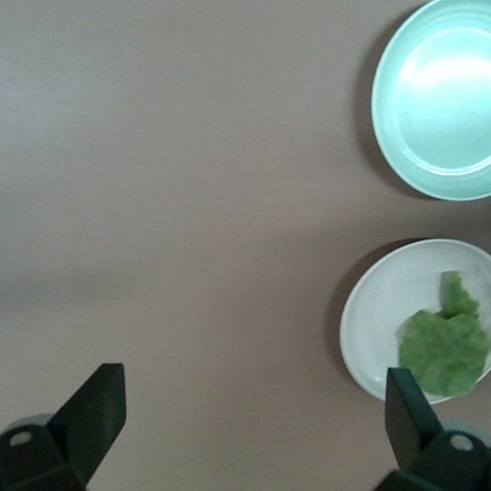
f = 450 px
Which side of the image centre has room free of the lettuce, left or right?
left
Would the test x < width / 2 evaluate to true for the lettuce?
no
